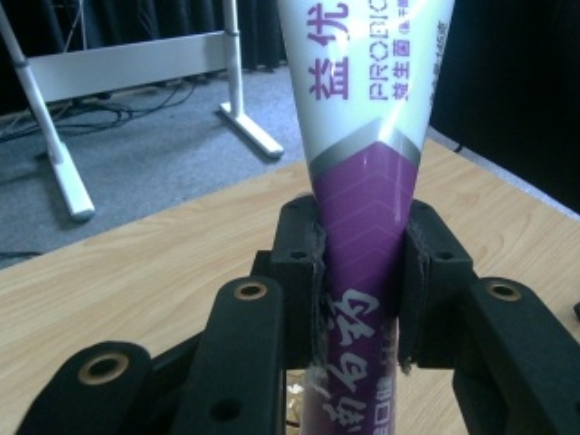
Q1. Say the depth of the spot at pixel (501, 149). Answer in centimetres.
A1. 132.7 cm

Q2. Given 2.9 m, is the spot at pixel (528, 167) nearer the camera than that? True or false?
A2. true

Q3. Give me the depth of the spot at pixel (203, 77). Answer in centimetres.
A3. 231.1 cm

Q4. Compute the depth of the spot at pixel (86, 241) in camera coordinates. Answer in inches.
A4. 16.4 in

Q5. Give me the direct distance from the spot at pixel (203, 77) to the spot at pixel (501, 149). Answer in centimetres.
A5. 167.9 cm

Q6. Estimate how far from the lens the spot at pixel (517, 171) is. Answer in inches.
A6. 51.0 in

